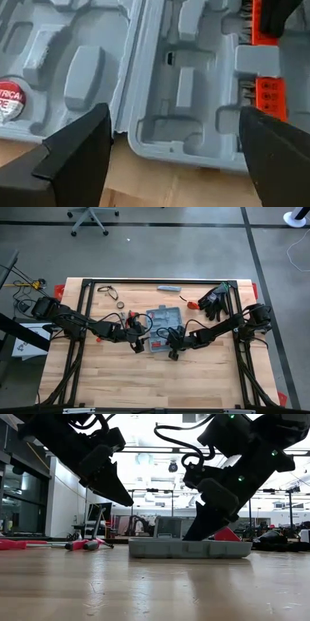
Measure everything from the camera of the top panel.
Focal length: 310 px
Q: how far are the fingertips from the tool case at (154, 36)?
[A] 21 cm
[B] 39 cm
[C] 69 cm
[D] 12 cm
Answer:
[D]
